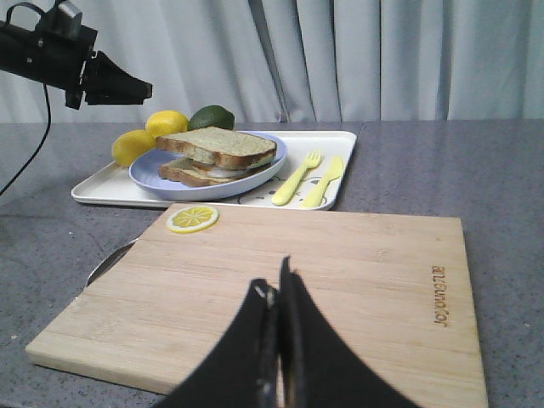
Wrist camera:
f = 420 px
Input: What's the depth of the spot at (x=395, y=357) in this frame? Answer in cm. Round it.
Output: The spot at (x=395, y=357) sits about 28 cm away.
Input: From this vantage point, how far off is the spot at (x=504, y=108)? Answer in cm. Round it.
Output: Roughly 70 cm from the viewpoint.
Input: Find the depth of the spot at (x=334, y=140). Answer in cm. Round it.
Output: It's about 69 cm away.
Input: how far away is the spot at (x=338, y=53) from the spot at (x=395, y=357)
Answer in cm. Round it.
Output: I get 58 cm.
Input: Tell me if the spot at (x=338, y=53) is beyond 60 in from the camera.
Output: Nope.
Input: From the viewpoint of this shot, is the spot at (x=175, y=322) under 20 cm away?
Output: Nope.
